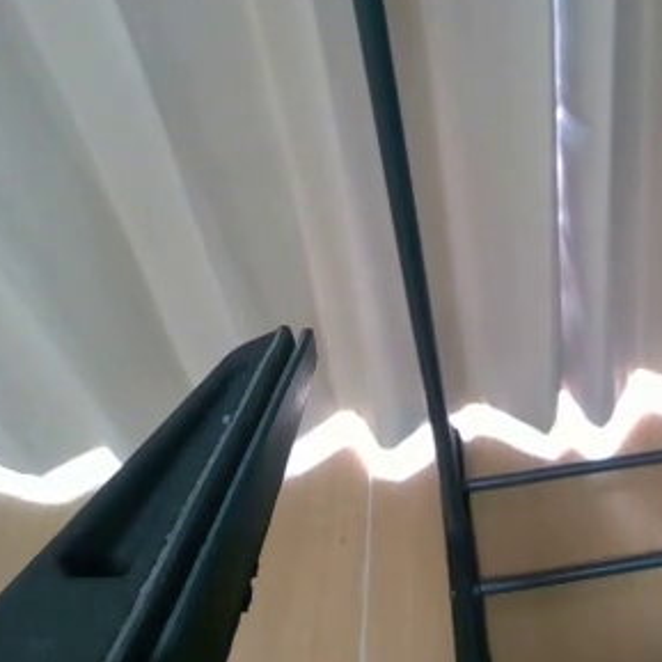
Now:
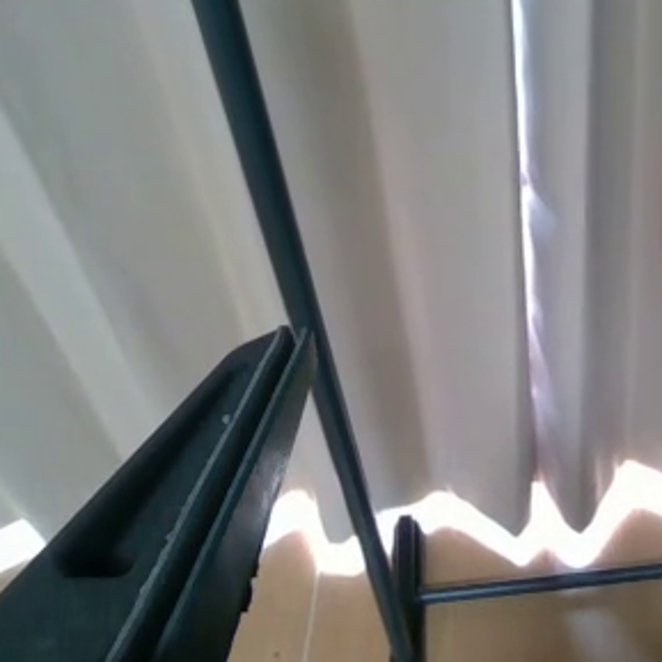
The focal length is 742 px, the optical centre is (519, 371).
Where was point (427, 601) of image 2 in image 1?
[472, 489]
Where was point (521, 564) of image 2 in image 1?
[551, 459]
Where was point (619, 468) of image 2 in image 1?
[632, 374]
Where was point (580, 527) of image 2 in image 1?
[602, 423]
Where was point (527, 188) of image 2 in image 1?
[561, 109]
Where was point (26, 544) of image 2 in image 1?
[105, 467]
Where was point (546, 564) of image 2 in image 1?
[572, 459]
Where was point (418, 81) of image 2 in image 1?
[471, 18]
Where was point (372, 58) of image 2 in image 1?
[433, 0]
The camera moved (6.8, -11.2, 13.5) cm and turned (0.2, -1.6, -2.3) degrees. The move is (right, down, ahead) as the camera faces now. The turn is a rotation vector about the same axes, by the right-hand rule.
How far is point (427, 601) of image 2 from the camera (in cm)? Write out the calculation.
Same point in image 1: (472, 489)
Lens distortion: small
With the camera's turn undone = (472, 489) rotated by (-0.2, 1.6, 2.3) degrees = (488, 490)
Disparity in y = 490 - 601 = -111 px
Pixels from centre = 490 - 371 = 119 px
Depth = (focal length · move down - pixels from centre · move ahead) / disparity = (742 · (-11.2) - 119 · 13.5) / (-111) = (-8310.4 - 1606.5) / (-111) = -9916.9 / (-111) = 89.3 cm
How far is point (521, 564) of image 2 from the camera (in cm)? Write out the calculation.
Same point in image 1: (551, 459)
Lens distortion: small
With the camera's turn undone = (551, 459) rotated by (-0.2, 1.6, 2.3) degrees = (568, 463)
Disparity in y = 463 - 564 = -101 px
Pixels from centre = 463 - 371 = 92 px
Depth = (focal length · move down - pixels from centre · move ahead) / disparity = (742 · (-11.2) - 92 · 13.5) / (-101) = (-8310.4 - 1242) / (-101) = -9552.4 / (-101) = 94.6 cm
